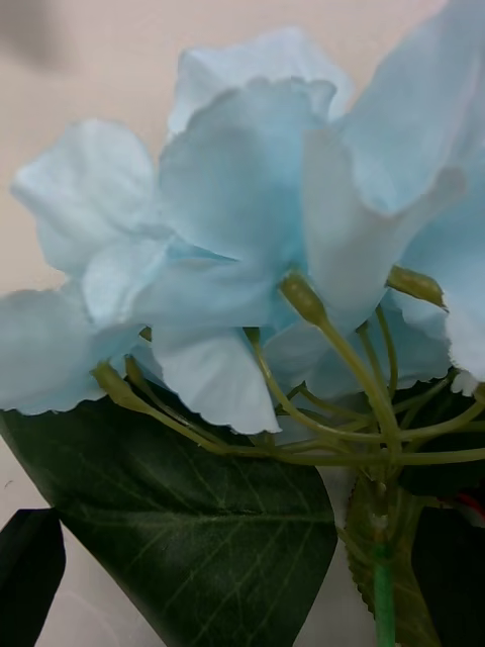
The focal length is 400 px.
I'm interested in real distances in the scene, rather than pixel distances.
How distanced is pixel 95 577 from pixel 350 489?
0.306 ft

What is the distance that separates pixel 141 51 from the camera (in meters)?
0.159

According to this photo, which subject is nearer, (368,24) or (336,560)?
(336,560)

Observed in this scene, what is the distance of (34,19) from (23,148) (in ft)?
0.183

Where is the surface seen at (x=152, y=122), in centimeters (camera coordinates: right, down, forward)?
(-3.5, -7.9, 15.5)

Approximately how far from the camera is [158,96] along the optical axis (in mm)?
156

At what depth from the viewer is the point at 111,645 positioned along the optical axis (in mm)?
132

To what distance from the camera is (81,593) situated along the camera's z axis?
134 millimetres

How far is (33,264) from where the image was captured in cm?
14.8

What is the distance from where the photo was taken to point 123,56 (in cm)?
15.8

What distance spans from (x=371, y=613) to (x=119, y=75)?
0.724 ft

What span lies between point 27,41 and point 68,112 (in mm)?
36

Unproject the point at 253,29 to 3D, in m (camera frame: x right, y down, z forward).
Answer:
(0.005, -0.120, 0.160)

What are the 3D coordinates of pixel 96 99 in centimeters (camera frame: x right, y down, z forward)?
(-5.7, -8.9, 15.6)

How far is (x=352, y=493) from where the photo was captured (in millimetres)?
134

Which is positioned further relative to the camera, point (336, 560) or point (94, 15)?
point (94, 15)

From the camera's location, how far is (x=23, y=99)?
155 mm

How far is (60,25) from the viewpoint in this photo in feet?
0.523

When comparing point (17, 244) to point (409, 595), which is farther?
point (17, 244)

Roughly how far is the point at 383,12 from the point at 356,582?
0.220 m
